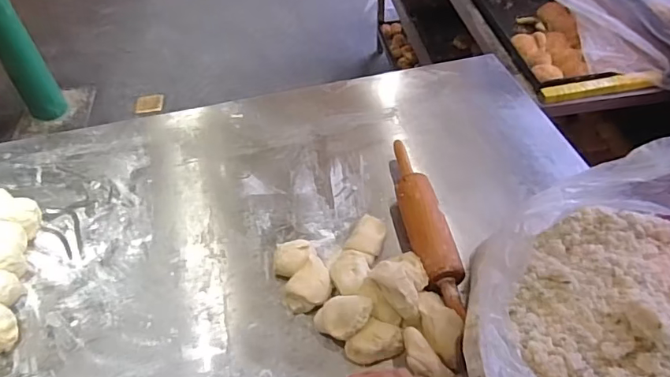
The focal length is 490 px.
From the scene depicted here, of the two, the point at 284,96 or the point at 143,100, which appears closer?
the point at 284,96

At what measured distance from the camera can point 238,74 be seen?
90.94 inches

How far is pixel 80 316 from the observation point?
62.4 cm

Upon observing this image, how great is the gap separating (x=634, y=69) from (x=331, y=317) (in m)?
0.783

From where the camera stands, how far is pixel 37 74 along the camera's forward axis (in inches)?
79.35

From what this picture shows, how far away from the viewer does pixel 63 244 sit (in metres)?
0.702

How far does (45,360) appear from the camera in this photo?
0.589 metres

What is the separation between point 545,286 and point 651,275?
4.51 inches

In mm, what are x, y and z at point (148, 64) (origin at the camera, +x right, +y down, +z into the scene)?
(-894, -595, 2344)

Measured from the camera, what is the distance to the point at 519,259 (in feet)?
1.519

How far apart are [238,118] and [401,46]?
1422 mm

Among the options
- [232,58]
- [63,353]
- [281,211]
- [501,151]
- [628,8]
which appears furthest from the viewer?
[232,58]

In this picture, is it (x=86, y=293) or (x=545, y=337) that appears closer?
(x=545, y=337)

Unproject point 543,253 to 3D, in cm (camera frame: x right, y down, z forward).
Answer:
(23.9, 7.5, 56.1)

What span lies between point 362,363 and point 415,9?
149.5 cm

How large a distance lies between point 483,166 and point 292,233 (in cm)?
33.5

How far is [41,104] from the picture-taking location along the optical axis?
204.2 cm

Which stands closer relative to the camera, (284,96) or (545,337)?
(545,337)

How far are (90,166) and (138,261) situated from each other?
23.0cm

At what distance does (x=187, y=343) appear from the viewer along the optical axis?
23.41 inches

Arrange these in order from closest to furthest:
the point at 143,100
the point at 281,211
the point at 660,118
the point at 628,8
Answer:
the point at 281,211, the point at 628,8, the point at 660,118, the point at 143,100

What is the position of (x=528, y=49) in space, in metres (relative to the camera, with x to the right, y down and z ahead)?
(0.406, -0.292, 1.026)

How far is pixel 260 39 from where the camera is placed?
8.067 ft
